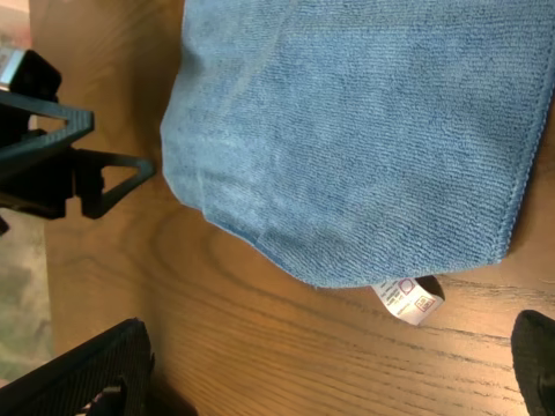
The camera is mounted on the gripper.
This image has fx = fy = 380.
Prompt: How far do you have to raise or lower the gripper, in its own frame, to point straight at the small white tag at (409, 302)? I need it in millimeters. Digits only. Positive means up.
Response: -40

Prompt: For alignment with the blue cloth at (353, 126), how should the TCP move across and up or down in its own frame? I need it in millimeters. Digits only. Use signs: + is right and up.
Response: +15, +27

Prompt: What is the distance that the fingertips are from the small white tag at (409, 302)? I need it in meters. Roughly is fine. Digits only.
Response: 0.09

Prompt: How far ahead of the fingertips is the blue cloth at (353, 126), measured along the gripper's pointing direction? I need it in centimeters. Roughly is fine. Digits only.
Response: 13

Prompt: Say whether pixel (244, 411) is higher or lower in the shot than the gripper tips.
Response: lower

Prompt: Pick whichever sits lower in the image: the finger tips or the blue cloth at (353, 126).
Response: the finger tips

